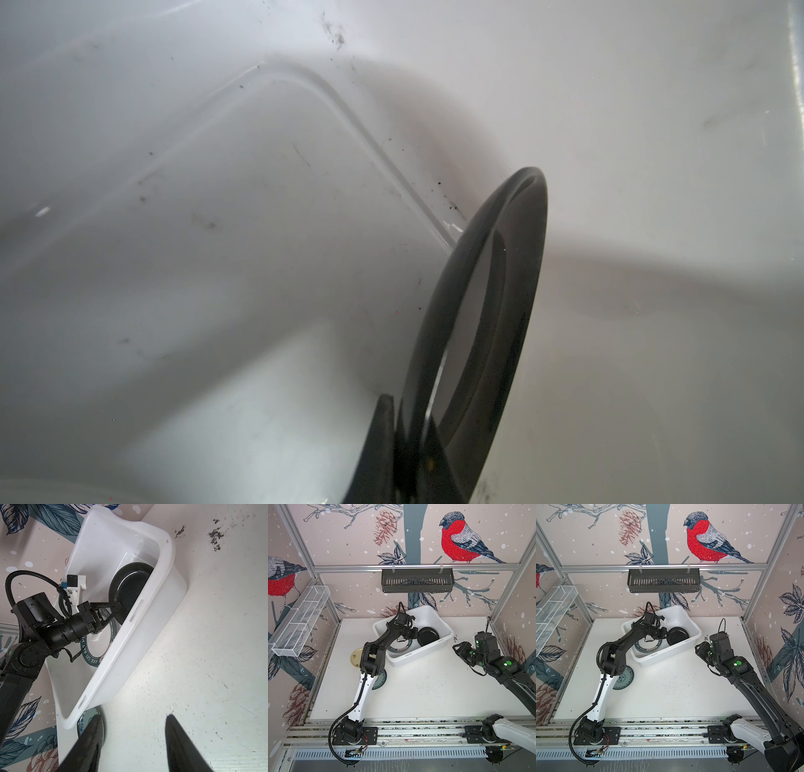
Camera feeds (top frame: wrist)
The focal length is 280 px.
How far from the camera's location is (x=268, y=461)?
0.107 m

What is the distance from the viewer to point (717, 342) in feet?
0.492

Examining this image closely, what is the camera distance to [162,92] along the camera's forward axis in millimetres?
96

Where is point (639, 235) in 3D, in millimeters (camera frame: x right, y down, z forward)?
(137, -5, 161)

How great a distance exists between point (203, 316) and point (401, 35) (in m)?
0.146

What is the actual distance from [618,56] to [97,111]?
0.597 feet

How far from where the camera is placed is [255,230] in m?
0.114

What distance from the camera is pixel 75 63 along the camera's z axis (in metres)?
0.079

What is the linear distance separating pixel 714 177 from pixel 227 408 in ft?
0.724

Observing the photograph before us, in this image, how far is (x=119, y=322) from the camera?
8.6cm

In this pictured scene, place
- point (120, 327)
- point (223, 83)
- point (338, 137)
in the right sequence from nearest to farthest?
point (120, 327) → point (223, 83) → point (338, 137)

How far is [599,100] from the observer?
125 mm

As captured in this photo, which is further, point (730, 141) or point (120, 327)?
point (730, 141)

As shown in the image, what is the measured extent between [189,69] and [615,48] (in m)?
0.161

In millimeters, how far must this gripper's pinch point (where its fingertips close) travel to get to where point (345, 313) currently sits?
53

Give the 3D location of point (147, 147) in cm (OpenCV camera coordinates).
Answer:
(-8.5, -3.1, 9.5)

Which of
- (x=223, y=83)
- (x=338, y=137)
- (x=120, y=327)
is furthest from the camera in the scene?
(x=338, y=137)

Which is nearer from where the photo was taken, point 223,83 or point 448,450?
point 223,83

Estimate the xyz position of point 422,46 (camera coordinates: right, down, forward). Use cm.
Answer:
(1.1, -9.3, 14.1)

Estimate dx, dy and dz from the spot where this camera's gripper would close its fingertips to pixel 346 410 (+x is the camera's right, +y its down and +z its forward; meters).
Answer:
(-0.024, 0.020, 0.037)

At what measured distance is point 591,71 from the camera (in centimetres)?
11.8

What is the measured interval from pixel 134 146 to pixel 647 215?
0.229 m

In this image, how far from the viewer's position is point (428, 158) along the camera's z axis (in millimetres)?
175

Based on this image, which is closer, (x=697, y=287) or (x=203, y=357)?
(x=203, y=357)

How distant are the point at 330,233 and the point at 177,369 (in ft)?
0.237

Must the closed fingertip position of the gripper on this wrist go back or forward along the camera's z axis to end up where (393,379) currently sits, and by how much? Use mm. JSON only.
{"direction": "forward", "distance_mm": 55}

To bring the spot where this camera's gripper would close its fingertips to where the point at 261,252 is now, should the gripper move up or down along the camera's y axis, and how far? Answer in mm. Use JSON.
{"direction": "up", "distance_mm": 48}
